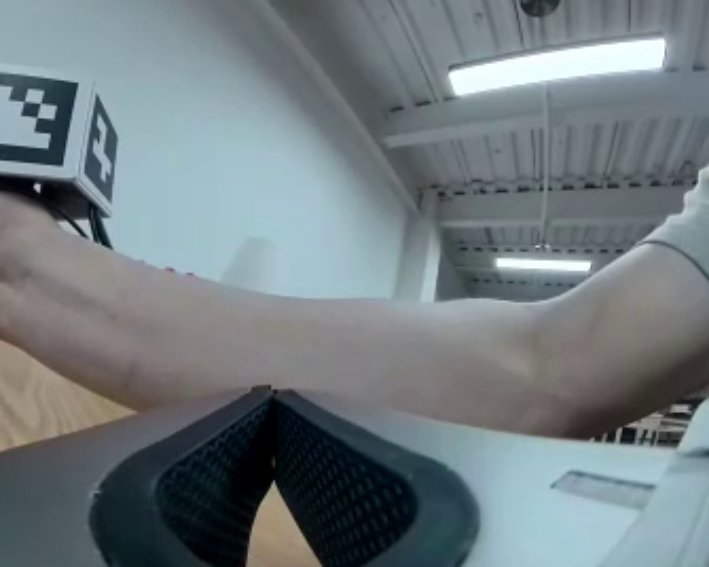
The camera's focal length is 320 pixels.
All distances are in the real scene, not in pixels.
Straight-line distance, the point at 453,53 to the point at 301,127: 1.28 m.
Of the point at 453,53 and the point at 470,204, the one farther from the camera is the point at 470,204.
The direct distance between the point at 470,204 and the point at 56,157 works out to 4.06 m.
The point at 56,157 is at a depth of 0.09 m.
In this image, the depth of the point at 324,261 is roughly 2.30 m.
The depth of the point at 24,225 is 0.09 m.
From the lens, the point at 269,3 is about 1.35 m away.
